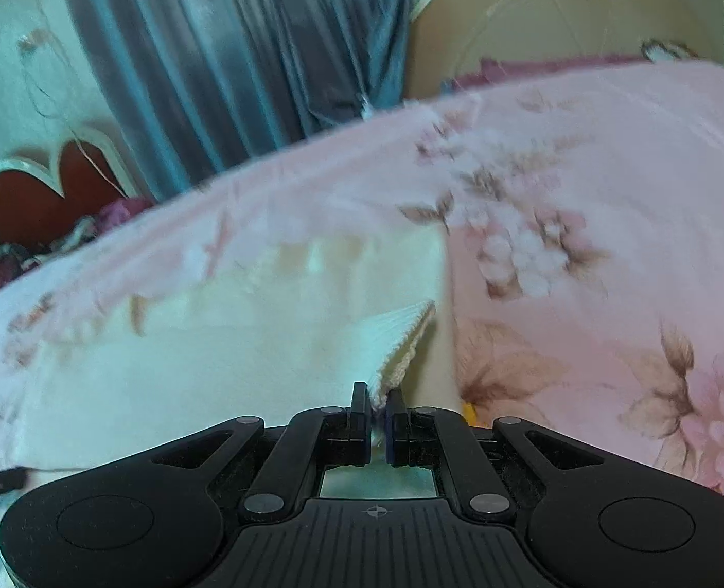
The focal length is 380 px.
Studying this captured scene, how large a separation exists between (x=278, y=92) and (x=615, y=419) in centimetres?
149.5

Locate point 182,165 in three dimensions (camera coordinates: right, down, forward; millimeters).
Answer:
(-757, -538, 1422)

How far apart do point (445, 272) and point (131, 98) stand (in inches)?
62.79

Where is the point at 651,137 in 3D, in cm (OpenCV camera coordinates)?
(29.5, -16.4, 28.6)

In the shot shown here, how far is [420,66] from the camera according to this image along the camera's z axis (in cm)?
131.5

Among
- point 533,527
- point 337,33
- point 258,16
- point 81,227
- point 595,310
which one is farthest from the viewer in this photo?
point 81,227

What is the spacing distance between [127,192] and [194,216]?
1.459 meters

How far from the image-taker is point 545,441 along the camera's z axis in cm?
7.7

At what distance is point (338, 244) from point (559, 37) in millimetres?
1672

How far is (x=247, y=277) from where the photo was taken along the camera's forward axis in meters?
0.296

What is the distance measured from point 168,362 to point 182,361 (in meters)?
0.015

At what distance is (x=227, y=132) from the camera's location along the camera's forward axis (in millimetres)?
1403

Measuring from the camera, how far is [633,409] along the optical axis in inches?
5.55

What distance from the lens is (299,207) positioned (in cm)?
35.6

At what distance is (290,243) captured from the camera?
12.53 inches

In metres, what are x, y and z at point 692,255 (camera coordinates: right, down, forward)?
(0.218, -0.027, 0.182)

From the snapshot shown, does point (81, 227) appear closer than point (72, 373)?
No

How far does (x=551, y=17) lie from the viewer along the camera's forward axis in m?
1.166

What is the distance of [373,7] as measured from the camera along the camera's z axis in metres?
1.153

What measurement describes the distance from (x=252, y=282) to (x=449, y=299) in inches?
6.01

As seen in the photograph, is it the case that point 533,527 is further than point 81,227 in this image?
No

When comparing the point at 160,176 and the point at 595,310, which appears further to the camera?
the point at 160,176

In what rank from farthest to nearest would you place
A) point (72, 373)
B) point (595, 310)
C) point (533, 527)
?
1. point (72, 373)
2. point (595, 310)
3. point (533, 527)
